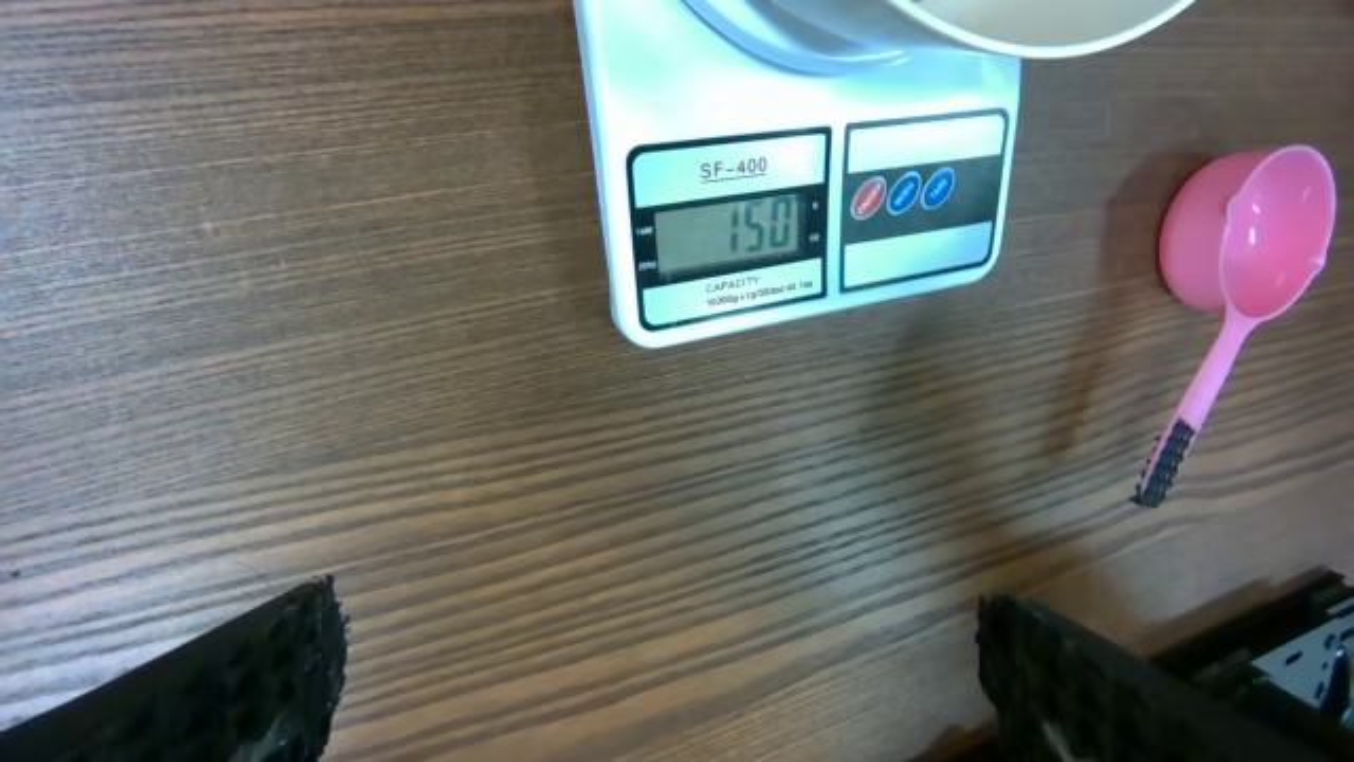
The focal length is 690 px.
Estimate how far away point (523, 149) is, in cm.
20.1
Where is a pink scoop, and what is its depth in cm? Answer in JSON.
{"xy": [1249, 229], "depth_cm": 31.0}
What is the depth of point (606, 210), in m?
0.197
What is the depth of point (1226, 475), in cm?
37.7
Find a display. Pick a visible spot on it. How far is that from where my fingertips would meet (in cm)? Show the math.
Where the fingertips would meet: pixel (672, 625), depth ≈ 9.5 cm
Display: pixel (741, 231), depth ≈ 21.4 cm
Forward = object depth - fingertip depth = 21.4 - 9.5 = 11.9 cm
Right of the fingertips ≈ 2.0 cm
Down from the fingertips ≈ -8.1 cm
Total distance = √(forward² + right² + down²) = √(11.9² + 2.0² + (-8.1)²) = 14.5 cm
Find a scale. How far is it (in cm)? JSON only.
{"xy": [800, 149], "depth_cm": 21.1}
